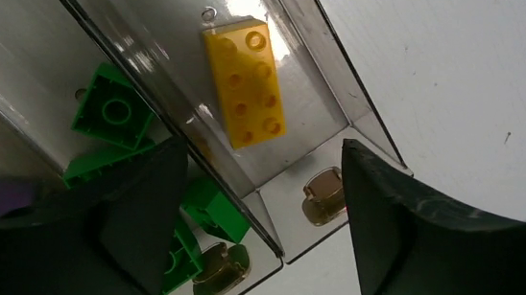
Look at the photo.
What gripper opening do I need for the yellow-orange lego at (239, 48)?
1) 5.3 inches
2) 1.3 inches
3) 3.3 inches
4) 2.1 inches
2

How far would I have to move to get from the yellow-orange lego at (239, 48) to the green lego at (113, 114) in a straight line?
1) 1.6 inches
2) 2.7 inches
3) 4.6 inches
2

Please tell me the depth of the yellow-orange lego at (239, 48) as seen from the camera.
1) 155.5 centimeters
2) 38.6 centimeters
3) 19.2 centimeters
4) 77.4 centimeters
3

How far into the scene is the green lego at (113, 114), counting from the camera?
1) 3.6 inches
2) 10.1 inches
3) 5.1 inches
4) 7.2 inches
4

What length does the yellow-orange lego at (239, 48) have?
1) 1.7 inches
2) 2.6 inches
2

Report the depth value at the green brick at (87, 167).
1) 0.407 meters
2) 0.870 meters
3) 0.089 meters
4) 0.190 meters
4

